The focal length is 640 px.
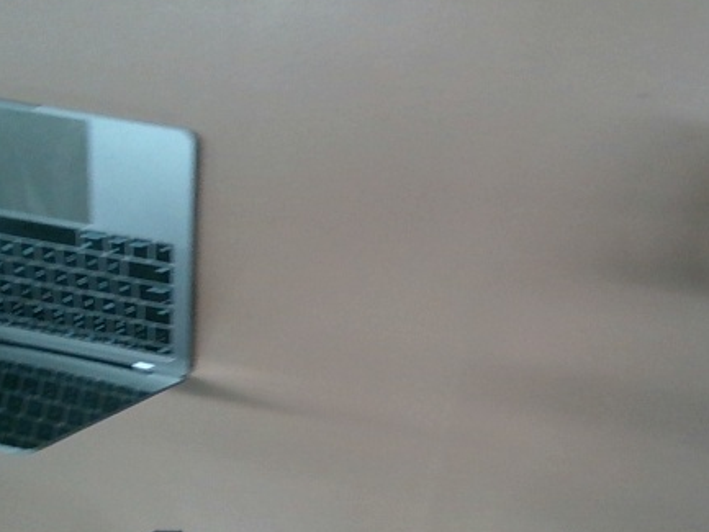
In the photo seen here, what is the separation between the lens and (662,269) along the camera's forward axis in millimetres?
468

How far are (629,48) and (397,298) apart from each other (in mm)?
251

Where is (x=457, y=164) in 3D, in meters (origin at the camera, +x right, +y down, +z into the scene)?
(0.078, -0.076, 0.481)

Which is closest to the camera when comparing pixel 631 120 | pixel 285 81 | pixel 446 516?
pixel 631 120

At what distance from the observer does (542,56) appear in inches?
17.71

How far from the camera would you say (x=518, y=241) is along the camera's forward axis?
1.592 feet

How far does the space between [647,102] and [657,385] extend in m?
0.223

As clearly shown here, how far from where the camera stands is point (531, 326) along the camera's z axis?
0.500 meters

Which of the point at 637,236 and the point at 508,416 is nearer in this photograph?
the point at 637,236

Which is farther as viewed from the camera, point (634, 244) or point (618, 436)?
point (618, 436)

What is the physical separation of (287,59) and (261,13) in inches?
1.41

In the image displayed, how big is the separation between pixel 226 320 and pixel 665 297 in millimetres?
360

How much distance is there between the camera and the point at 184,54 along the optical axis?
50.2cm

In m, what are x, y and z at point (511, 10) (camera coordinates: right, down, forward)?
(0.110, -0.178, 0.447)

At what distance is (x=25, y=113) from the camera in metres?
0.532

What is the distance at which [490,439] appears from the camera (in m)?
0.532

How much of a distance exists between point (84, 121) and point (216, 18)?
0.133 m

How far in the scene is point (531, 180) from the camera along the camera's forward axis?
0.472 m

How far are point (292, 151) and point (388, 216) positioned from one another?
0.089 meters

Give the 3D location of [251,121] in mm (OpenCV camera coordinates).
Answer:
(-77, -109, 504)

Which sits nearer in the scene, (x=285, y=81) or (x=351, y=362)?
(x=285, y=81)

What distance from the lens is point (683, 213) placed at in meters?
0.455

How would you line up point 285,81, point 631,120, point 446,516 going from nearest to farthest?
point 631,120 → point 285,81 → point 446,516
